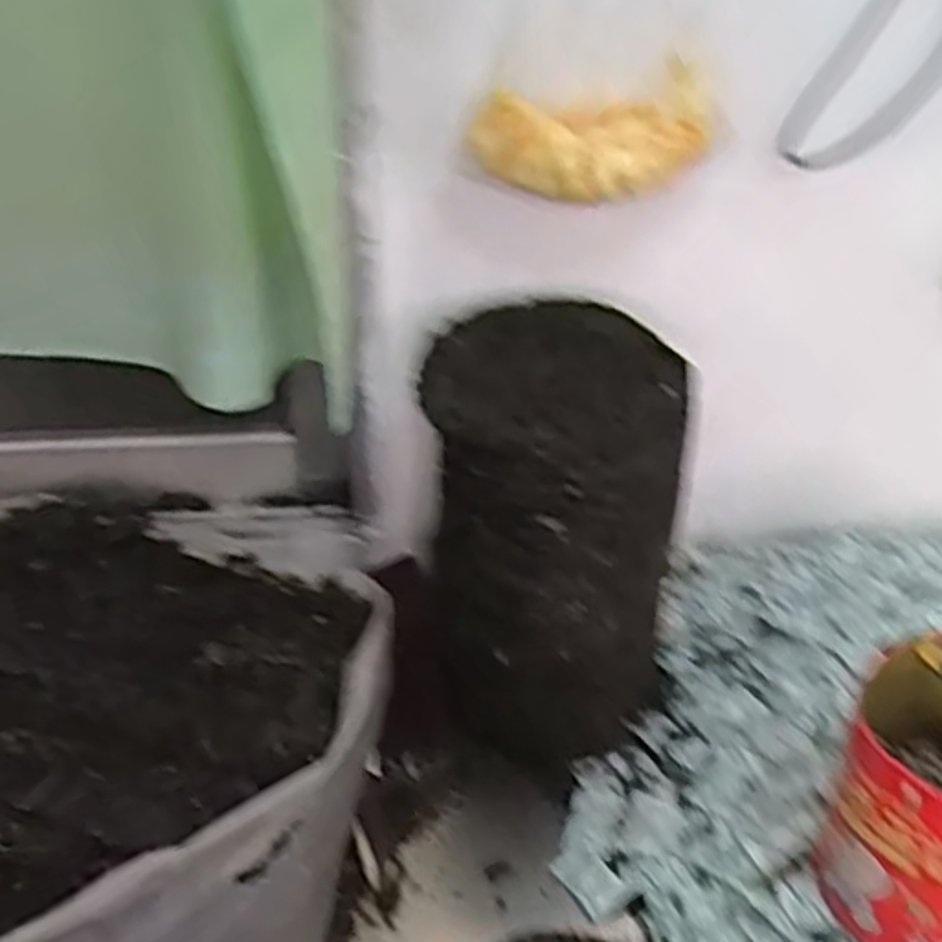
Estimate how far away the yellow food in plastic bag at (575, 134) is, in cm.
78.0
